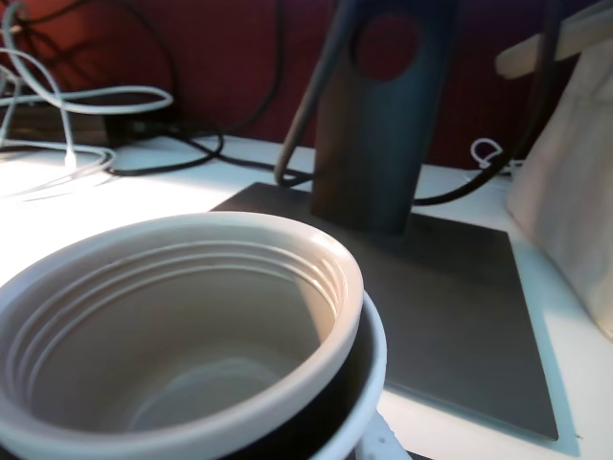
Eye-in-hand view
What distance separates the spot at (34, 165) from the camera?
321 mm
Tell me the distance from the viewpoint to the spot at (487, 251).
216 mm
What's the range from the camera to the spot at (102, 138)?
360 mm
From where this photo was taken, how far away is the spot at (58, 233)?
223 mm
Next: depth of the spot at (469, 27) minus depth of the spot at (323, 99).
119 mm
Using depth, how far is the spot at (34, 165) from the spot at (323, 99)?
312 mm
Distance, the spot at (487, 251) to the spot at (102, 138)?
401 mm
